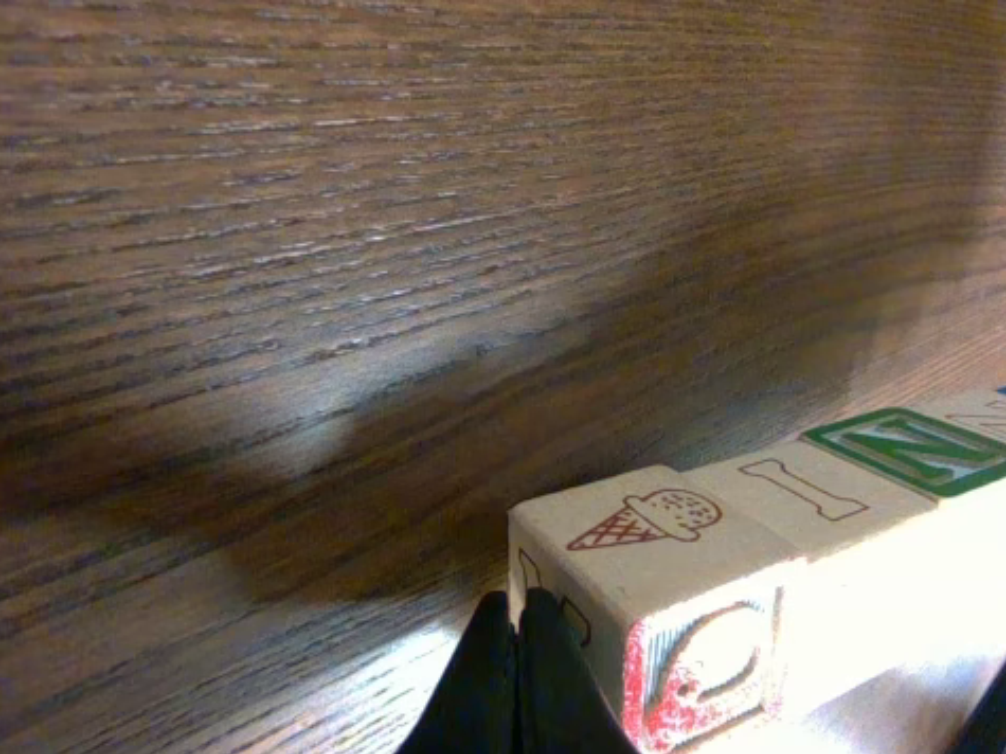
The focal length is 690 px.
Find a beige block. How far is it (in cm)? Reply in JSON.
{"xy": [666, 572], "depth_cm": 8.6}
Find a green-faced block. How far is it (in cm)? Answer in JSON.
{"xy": [930, 454], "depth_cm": 12.1}
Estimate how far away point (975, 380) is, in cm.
24.4
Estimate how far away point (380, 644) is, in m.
0.093
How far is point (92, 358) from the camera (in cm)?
6.2
